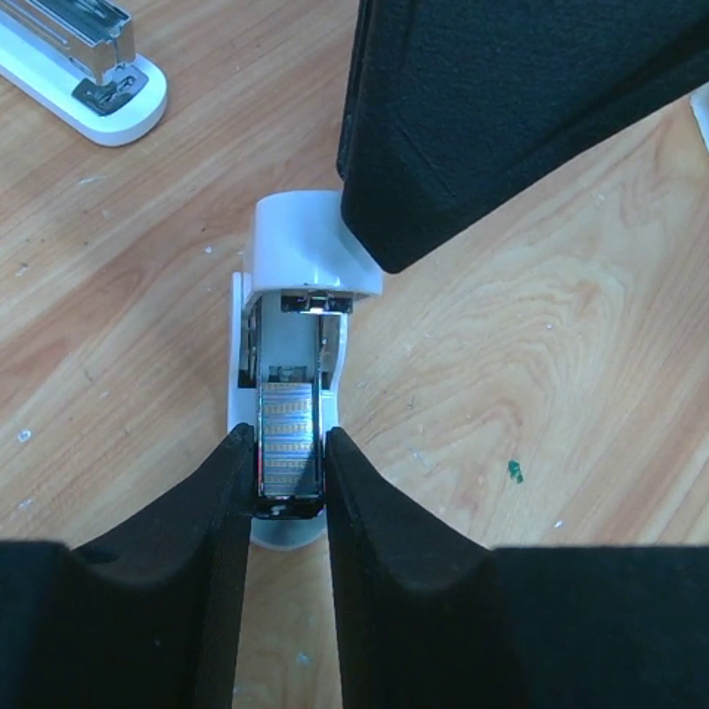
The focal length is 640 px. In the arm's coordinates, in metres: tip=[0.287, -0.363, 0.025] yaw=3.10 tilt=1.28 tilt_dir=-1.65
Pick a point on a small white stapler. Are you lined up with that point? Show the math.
Small white stapler: pixel (56, 43)
Where the gripper would land if lowered vertically: (288, 440)
Error right in the picture ≈ -0.066 m
Error up in the picture ≈ 0.102 m
Picture right, in the arm's axes = (cos(yaw), sin(yaw)) = (cos(3.10), sin(3.10)) = (-0.999, 0.042)
Picture up, in the arm's axes = (-sin(yaw), cos(yaw)) = (-0.042, -0.999)
Move = error right * picture right + error up * picture up = -0.066 * (-0.999, 0.042) + 0.102 * (-0.042, -0.999) = (0.062, -0.105) m
Goal = tip + move = (0.287, -0.363) + (0.062, -0.105) = (0.349, -0.468) m
Length of the move = sqrt(0.062^2 + (-0.105)^2) = 0.122 m
Lined up (within 0.02 m)? 0.122 >= 0.02, so no
